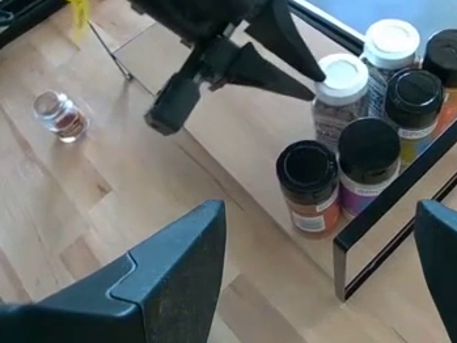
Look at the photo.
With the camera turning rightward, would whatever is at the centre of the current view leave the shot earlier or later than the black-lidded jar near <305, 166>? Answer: earlier
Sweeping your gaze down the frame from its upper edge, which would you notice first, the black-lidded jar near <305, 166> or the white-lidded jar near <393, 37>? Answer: the white-lidded jar
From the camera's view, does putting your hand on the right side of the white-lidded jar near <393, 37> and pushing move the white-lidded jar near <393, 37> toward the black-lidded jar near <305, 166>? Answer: yes
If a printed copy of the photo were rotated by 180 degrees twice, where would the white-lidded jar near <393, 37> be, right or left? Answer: right
